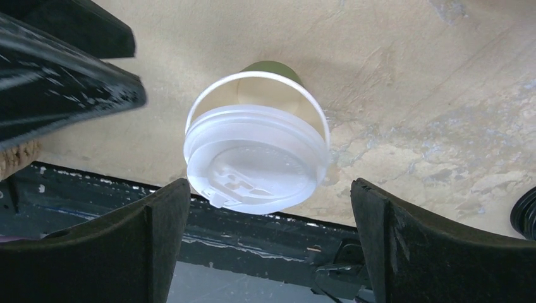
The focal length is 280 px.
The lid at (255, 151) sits 14 centimeters from the camera.
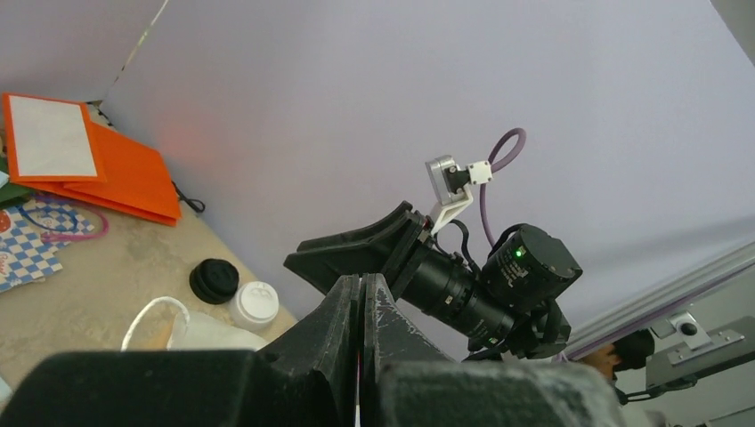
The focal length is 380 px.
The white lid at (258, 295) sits 76 centimeters from the camera.
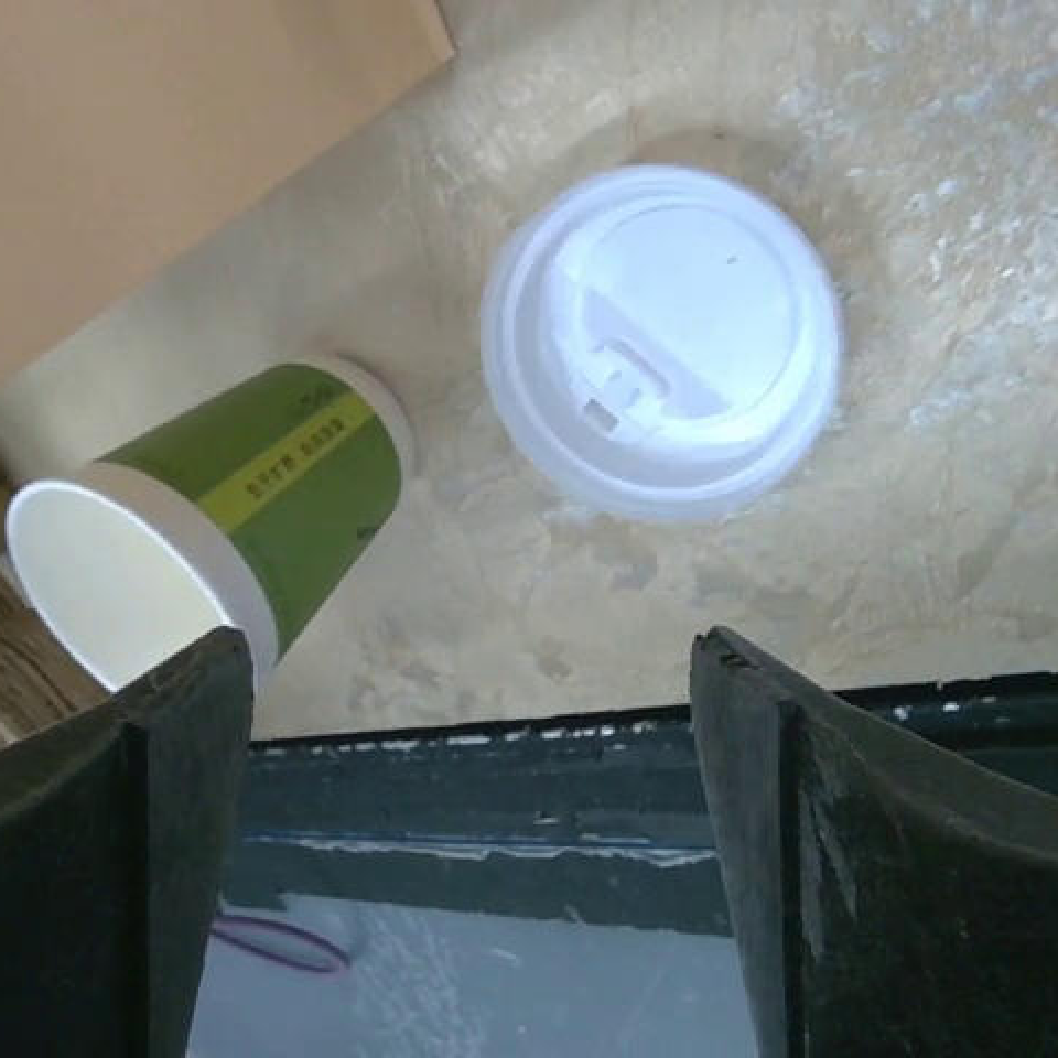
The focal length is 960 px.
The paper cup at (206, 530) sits 25 centimeters from the camera.
